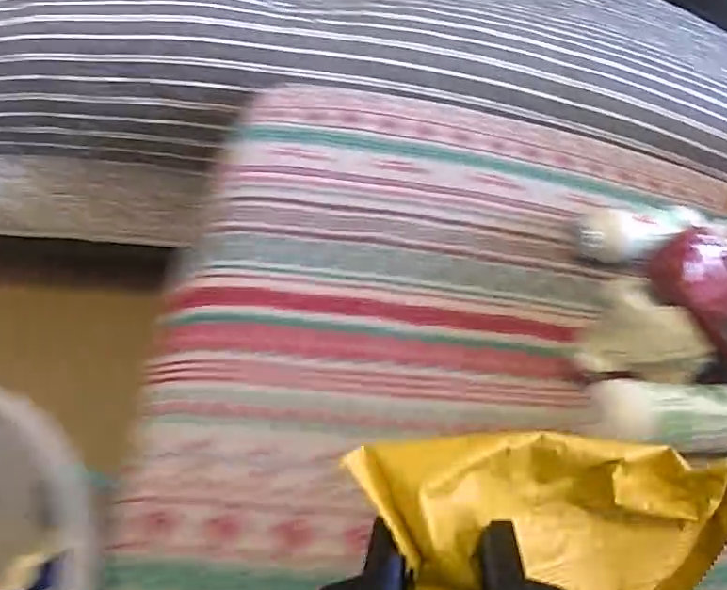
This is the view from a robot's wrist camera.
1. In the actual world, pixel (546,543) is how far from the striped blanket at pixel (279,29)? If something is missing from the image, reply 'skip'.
It comes to 47.6 cm.
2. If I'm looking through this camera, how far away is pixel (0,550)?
Approximately 32.8 cm.
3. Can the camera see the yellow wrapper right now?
Yes.
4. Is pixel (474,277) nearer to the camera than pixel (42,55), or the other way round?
The closer one is pixel (474,277).
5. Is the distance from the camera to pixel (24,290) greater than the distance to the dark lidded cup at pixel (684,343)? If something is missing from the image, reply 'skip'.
skip
